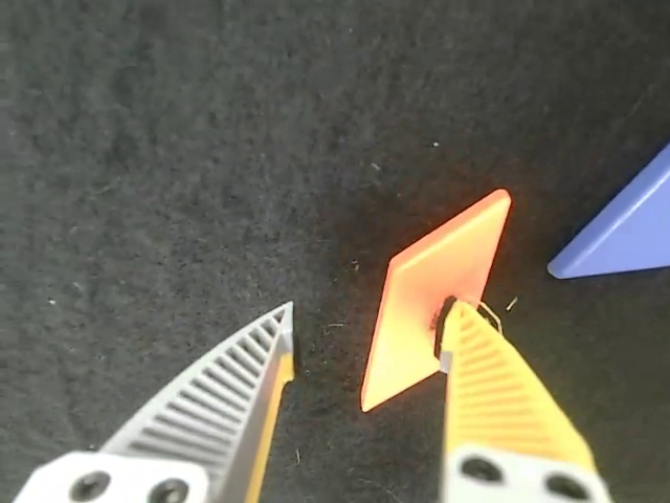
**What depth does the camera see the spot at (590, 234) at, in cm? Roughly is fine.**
13 cm

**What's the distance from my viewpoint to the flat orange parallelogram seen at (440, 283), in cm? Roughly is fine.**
13 cm

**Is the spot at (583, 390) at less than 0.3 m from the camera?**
yes

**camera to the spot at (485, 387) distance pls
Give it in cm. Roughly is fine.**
10 cm

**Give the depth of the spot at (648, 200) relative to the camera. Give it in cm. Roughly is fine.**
12 cm

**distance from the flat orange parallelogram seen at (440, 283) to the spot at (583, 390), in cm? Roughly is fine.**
6 cm

